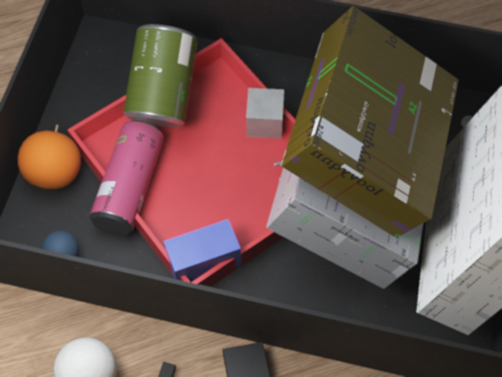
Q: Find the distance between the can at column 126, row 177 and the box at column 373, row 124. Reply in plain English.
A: Close to 0.304 meters.
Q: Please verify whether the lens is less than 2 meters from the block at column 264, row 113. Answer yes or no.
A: Yes.
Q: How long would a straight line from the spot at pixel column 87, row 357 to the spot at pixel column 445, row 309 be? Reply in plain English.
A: Best guess: 0.375 meters.
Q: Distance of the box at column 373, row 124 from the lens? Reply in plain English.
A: The depth is 0.987 meters.
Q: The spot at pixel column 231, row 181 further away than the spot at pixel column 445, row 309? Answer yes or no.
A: Yes.
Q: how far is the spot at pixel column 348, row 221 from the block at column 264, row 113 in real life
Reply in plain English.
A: About 0.225 meters, straight-line.
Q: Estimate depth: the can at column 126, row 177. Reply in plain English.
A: Approximately 1.115 meters.
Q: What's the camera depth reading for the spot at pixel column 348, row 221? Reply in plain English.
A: I'd say 1.000 meters.
